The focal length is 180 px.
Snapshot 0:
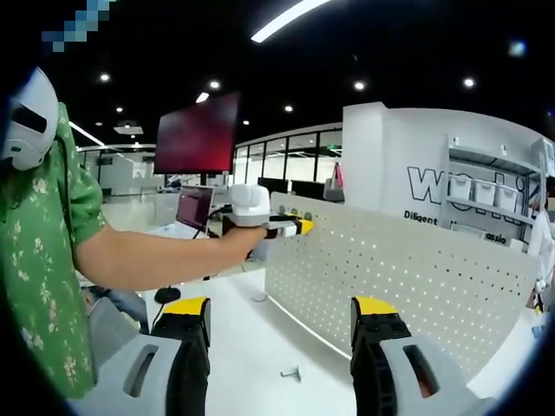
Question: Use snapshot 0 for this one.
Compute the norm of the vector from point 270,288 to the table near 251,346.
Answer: It comes to 0.236 m.

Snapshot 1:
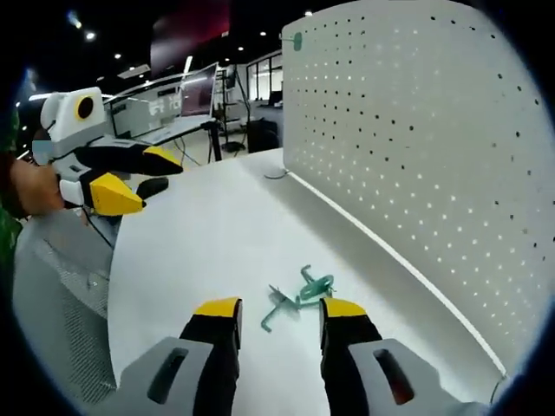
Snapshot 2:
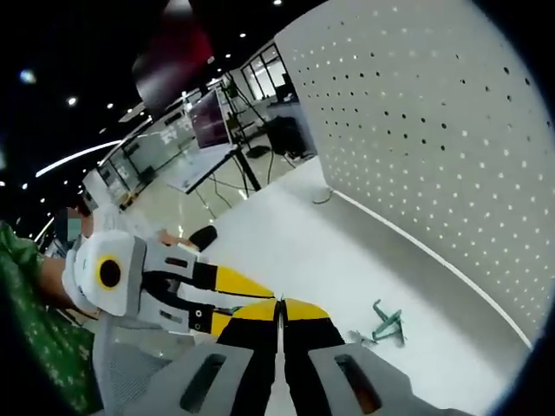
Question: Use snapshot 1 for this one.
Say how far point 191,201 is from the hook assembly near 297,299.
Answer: The distance is about 0.296 m.

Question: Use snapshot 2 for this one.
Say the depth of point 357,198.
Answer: Around 0.349 m.

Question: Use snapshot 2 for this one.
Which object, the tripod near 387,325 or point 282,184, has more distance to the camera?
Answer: Point 282,184, I'd say.

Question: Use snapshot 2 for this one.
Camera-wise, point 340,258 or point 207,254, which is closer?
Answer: It's point 340,258.

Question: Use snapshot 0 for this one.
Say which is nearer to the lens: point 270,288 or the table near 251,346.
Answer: Looks like the table near 251,346.

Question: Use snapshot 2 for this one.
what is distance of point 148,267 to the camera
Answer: 0.136 m from the camera.

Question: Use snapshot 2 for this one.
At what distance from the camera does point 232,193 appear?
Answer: Maybe 2.460 m.

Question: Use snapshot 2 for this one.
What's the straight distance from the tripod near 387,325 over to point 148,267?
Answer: They're about 0.288 m apart.

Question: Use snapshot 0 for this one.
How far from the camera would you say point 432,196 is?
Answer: Roughly 1.824 m.

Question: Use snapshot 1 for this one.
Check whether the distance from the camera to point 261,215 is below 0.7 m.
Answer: Yes

